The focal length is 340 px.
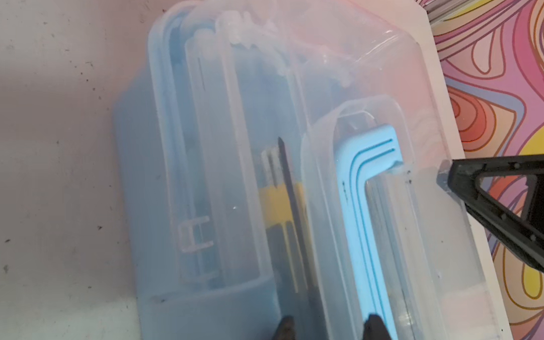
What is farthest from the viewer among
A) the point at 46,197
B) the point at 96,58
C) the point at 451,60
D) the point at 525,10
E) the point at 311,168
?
the point at 451,60

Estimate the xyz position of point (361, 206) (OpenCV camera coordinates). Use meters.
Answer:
(0.034, 0.012, 0.122)

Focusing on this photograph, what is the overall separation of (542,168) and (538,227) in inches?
1.82

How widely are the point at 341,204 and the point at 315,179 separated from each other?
12 mm

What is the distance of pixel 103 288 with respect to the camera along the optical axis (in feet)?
0.595

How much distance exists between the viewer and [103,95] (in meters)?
0.201

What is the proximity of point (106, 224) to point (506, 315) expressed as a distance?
646 mm

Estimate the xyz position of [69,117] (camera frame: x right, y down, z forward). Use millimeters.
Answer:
(-100, -25, 188)

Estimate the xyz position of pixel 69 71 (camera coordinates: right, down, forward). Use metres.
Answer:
(-0.103, -0.049, 0.193)

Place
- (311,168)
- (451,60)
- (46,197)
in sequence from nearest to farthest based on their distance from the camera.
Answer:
(311,168), (46,197), (451,60)

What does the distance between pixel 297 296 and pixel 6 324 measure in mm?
127

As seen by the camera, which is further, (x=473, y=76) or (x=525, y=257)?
(x=473, y=76)

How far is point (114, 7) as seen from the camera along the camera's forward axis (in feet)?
0.707

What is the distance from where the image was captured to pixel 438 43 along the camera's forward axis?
0.693 meters

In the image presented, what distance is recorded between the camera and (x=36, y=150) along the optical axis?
6.96 inches

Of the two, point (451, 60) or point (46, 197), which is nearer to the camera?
point (46, 197)

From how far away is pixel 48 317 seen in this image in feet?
0.546

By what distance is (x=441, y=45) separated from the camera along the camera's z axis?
688mm

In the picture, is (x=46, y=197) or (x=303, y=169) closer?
(x=303, y=169)

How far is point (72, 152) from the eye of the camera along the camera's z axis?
7.31 inches

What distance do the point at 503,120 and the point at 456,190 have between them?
1.844 ft

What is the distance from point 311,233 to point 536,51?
0.690m

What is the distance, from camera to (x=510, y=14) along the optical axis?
22.86 inches
